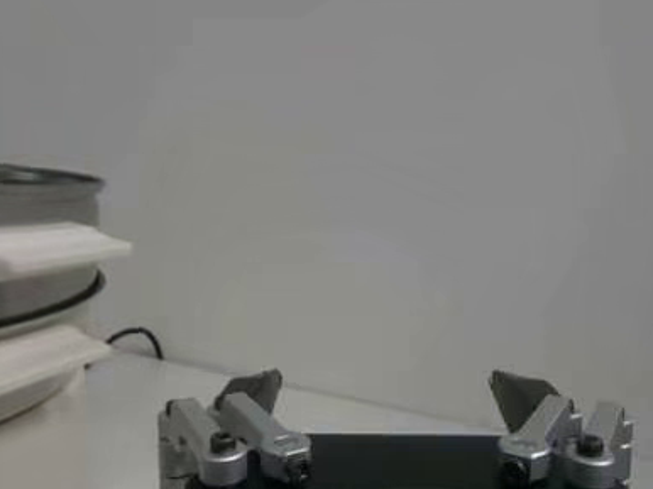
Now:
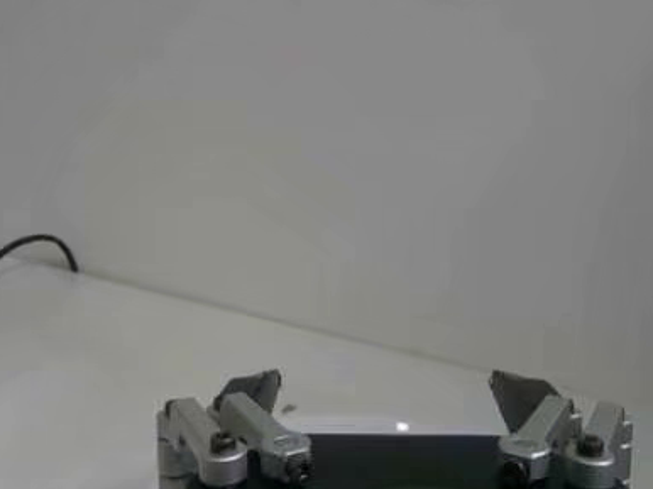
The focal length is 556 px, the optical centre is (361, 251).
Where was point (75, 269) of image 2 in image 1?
[160, 357]
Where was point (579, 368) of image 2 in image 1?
[649, 434]
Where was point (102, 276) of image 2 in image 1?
[185, 362]
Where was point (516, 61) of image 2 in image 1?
[563, 151]
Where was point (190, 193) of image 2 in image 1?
[266, 283]
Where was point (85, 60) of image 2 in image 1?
[171, 170]
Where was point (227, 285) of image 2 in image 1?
[303, 367]
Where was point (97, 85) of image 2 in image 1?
[181, 191]
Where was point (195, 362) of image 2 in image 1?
hidden
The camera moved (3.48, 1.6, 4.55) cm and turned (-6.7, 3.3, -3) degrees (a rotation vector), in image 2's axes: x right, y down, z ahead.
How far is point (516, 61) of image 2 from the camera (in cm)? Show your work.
In image 1: (563, 151)
Lens distortion: small
Corrected for the turn = (563, 151) rotated by (6.7, -3.3, 3) degrees = (539, 95)
Parallax in y = 95 - 61 = 34 px
Pixels from centre = 95 - 251 = -156 px
Depth = (focal length × move down - pixels from centre × move ahead) / parallax = (556 × 1.6 - (-156) × 4.55) / 34 = (889.6 - (-709.8)) / 34 = 1599.4 / 34 = 47.0 cm
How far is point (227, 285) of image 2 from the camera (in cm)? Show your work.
In image 1: (303, 367)
Lens distortion: small
Corrected for the turn = (303, 367) rotated by (6.7, -3.3, 3) degrees = (267, 297)
Parallax in x = 267 - 227 = 40 px
Pixels from centre = 267 - 361 = -94 px
Depth = (focal length × move right - pixels from centre × move ahead) / parallax = (556 × 3.48 - (-94) × 4.55) / 40 = (1934.88 - (-427.7)) / 40 = 2362.58 / 40 = 59.1 cm
